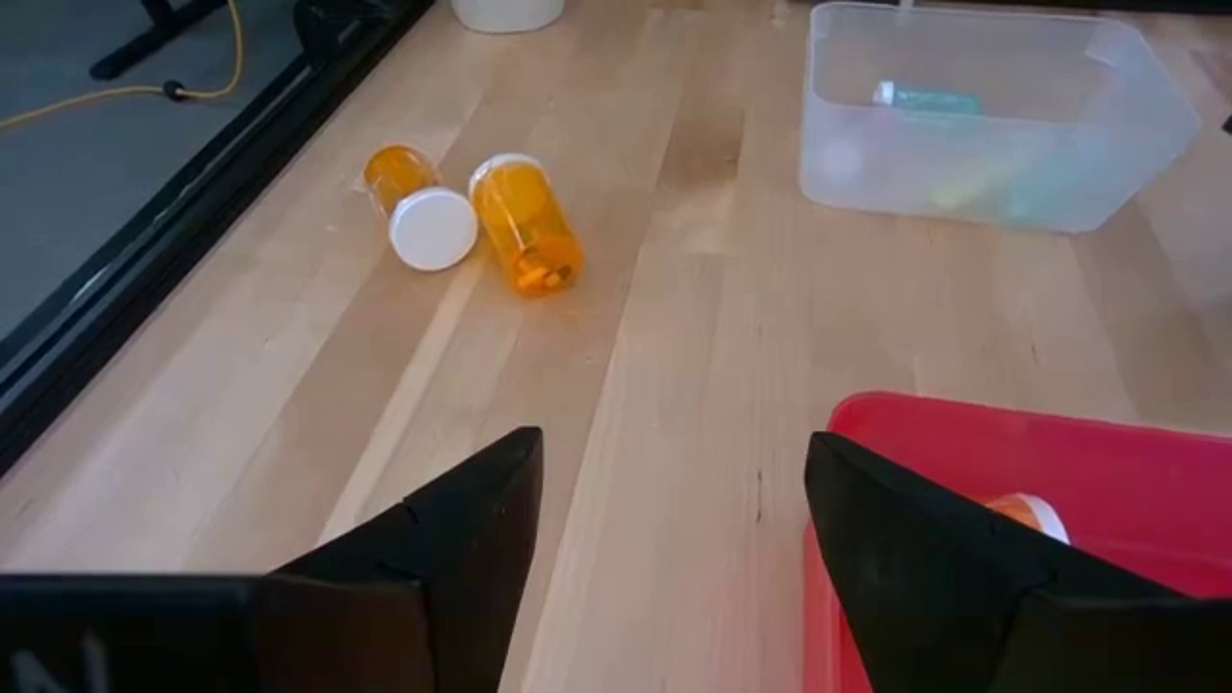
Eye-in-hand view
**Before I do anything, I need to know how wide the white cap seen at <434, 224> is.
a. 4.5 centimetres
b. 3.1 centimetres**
a

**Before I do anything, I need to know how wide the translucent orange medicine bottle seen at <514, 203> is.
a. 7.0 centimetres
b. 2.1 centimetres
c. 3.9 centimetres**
c

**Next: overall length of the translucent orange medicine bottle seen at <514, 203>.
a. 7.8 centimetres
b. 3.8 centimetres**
a

